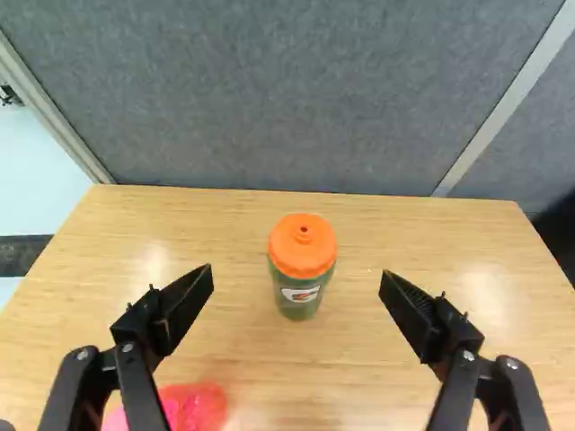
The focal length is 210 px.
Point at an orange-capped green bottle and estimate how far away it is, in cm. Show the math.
Location: (302, 246)
Edges: (269, 266), (333, 266)
Size in the image = 333 − 269 = 64 px
True size ≈ 6.5 cm
Depth = focal length × true size ÷ size in the image = 210 × 6.5 ÷ 64 = 21.3 cm
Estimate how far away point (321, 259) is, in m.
0.203
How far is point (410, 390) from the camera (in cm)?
31.1
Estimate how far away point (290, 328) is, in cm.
35.7
